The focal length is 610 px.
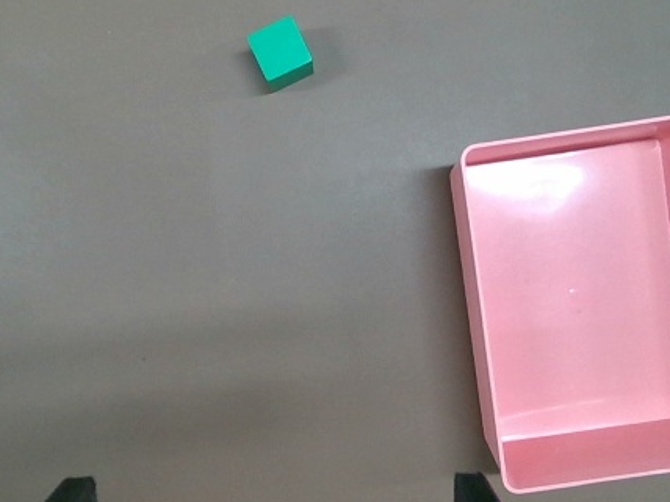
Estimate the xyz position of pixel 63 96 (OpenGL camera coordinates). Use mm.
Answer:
(-286, 163, -630)

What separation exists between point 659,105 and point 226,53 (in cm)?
45.2

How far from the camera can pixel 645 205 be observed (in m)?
0.64

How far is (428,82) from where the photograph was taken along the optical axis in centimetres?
63.2

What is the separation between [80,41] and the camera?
62.8cm

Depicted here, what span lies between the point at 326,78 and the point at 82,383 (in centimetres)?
41.7

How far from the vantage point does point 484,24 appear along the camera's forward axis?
0.63 metres

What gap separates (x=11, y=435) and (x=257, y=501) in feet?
0.92

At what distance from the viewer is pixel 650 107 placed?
0.63 meters

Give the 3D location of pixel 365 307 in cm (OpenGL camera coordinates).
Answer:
(3.2, -6.0, -64.2)

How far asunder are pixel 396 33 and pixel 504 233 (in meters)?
0.24

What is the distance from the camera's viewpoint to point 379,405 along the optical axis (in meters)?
0.65

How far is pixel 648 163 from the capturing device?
63.9cm

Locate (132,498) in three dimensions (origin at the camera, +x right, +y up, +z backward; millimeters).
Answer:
(-222, -272, -649)

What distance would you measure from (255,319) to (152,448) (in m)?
0.18

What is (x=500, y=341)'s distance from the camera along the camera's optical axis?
64.5cm

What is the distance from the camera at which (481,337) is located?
0.58 meters

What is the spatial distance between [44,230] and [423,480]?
0.49 m
